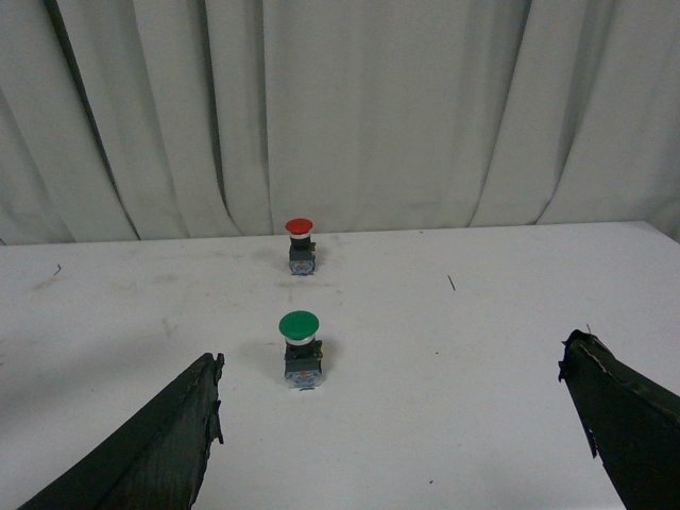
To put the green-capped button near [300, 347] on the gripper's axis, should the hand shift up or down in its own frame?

down

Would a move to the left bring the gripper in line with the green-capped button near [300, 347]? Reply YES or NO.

YES

